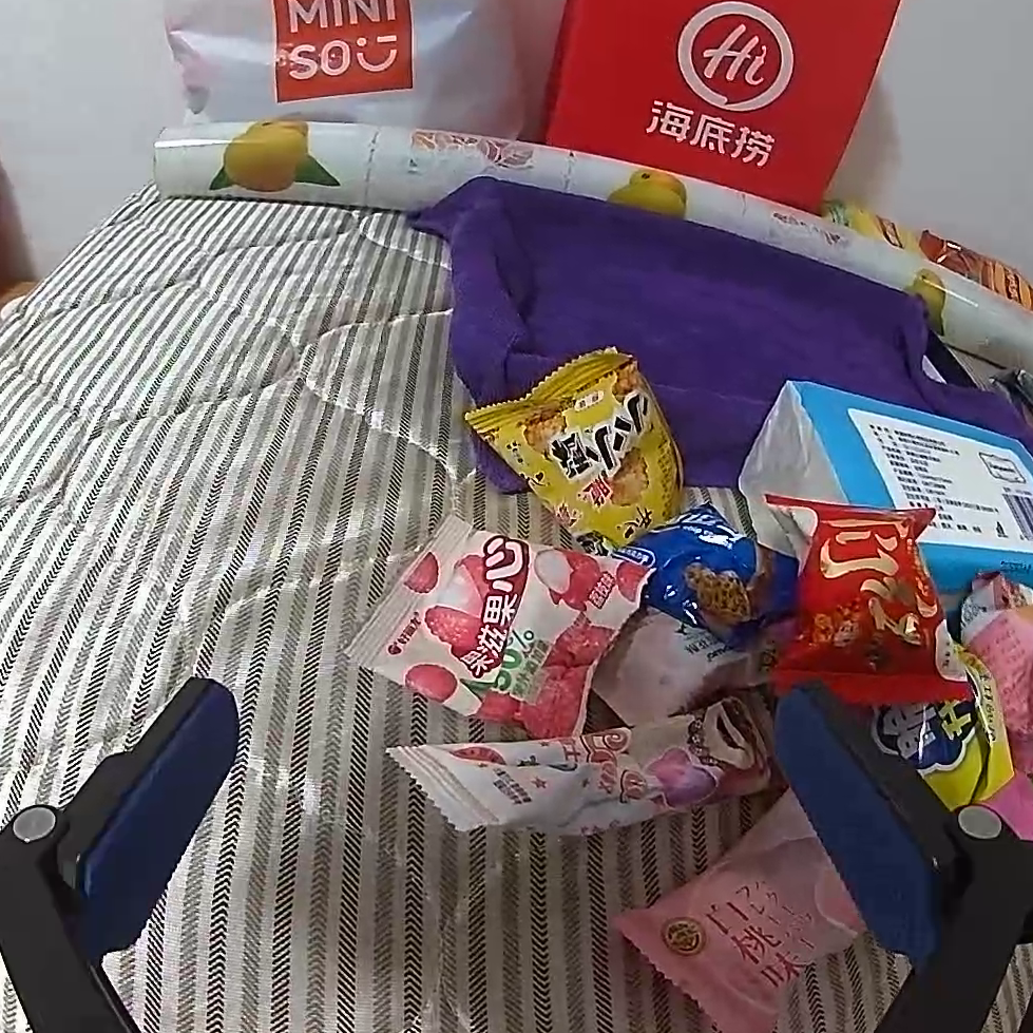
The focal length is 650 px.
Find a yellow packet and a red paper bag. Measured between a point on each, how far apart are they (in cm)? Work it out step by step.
Yellow packet: at (592, 445), depth ≈ 20.2 cm
Red paper bag: at (721, 36), depth ≈ 34.0 cm
Difference across the image ≈ 32.0 cm
Depth difference = 34.0 − 20.2 = 13.8 cm
Distance = √(difference across the image² + depth difference²) = √(32.0² + 13.8²) = 34.8 cm
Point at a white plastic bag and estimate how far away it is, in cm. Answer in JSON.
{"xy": [381, 12], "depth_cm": 31.1}
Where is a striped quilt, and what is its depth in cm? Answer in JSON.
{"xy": [193, 455], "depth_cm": 22.3}
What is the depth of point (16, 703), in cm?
14.3
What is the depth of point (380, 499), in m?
0.23
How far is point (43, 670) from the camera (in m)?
0.15
